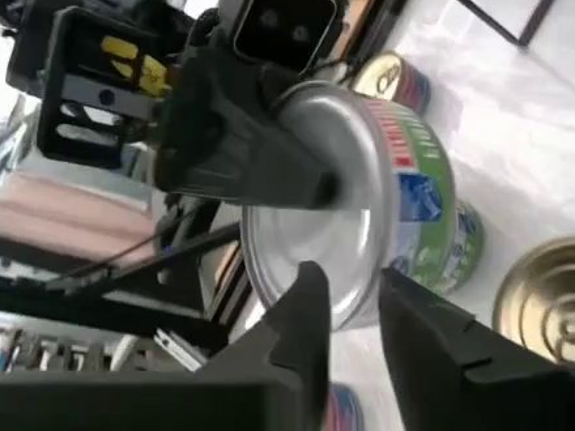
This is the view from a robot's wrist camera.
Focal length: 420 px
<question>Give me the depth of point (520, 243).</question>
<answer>Its depth is about 27.8 centimetres.</answer>
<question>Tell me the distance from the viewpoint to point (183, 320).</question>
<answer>I'd estimate 63.4 centimetres.</answer>
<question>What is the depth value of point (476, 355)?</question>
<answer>It's about 6.2 centimetres away.</answer>
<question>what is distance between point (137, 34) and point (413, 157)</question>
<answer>12.1 centimetres</answer>
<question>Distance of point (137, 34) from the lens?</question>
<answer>Depth: 17.4 centimetres.</answer>
